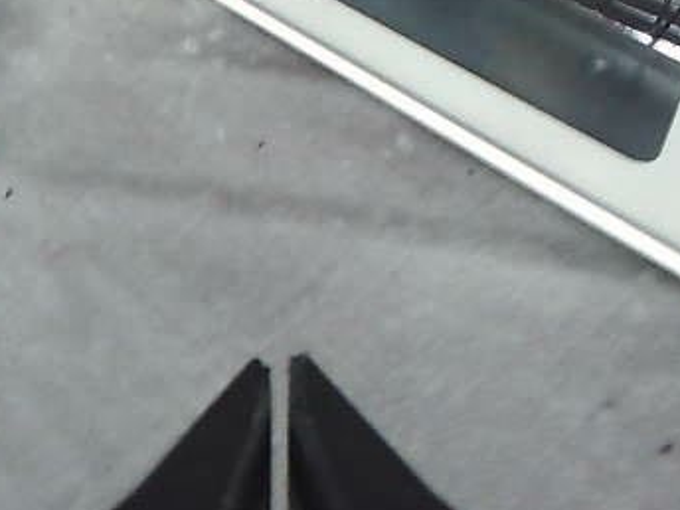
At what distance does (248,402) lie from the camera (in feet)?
0.354

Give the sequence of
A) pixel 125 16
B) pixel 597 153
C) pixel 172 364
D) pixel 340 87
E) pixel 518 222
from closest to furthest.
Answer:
pixel 597 153 < pixel 172 364 < pixel 518 222 < pixel 340 87 < pixel 125 16

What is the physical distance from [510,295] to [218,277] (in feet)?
0.402

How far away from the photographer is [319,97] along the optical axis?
42.9 cm

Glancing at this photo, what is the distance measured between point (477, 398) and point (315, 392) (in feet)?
0.824

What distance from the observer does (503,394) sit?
35.3 cm

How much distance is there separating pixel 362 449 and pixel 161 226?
1.031 ft

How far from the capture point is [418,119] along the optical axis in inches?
15.86

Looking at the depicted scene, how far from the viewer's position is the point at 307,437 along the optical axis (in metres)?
0.100

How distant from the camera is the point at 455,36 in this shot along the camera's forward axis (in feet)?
1.374

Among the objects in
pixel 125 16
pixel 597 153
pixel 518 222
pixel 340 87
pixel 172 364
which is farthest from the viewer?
pixel 125 16

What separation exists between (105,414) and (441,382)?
0.133m

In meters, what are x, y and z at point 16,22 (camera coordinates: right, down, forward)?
(-0.177, -0.127, 0.469)

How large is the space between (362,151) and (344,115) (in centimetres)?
2.3

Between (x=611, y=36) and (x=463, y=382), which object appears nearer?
(x=463, y=382)

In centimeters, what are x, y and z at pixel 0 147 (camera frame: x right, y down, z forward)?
(-16.7, -5.3, 42.7)

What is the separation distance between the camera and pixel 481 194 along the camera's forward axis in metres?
0.397

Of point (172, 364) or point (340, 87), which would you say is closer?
point (172, 364)

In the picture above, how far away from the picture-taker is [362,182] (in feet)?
1.324

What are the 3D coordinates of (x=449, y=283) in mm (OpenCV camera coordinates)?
(45, 12, 376)

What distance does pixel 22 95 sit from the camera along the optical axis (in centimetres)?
44.2

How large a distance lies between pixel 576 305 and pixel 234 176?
0.159 metres

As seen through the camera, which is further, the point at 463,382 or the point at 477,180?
the point at 477,180
